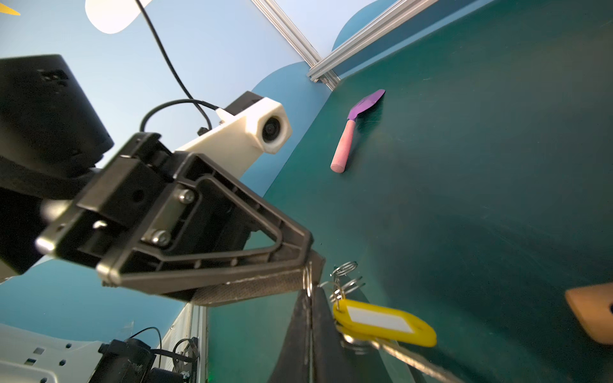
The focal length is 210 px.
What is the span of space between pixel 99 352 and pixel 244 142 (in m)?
0.406

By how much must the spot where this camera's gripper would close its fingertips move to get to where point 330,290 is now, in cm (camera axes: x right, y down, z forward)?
(2.6, 7.7, 15.8)

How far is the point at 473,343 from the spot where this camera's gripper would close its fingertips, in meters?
0.133

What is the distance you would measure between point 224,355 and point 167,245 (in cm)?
36.4

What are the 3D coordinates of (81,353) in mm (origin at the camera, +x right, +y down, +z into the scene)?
(-316, 233, 300)

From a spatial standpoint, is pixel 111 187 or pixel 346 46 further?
pixel 346 46

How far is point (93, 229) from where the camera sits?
87 millimetres

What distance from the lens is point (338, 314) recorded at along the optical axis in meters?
0.110

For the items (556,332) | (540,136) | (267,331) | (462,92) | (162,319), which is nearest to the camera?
(556,332)

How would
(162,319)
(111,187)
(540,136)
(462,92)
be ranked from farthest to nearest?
(162,319)
(462,92)
(540,136)
(111,187)

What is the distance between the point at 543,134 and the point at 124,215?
294 mm

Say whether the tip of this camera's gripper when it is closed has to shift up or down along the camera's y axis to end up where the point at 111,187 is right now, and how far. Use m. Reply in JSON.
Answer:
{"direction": "up", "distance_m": 0.046}

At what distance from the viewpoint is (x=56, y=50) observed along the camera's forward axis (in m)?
0.479

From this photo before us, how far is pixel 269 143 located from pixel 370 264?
16.7cm

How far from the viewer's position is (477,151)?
0.711ft

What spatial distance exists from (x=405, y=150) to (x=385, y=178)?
1.77 inches

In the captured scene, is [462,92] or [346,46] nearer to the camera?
[462,92]

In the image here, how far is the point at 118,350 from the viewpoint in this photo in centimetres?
32.7

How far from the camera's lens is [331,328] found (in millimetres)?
71

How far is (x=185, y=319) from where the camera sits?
22.23 inches

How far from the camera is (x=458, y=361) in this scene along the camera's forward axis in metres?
0.144

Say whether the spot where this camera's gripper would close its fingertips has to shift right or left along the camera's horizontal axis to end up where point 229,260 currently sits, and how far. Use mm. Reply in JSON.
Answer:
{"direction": "left", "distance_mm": 34}

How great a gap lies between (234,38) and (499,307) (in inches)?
29.39

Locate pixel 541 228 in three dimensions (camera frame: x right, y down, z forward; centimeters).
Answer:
(16.2, 3.5, 15.0)

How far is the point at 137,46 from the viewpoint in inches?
21.13

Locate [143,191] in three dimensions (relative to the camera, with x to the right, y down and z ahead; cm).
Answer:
(-7.7, 0.7, 10.0)

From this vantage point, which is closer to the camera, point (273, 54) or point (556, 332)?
point (556, 332)
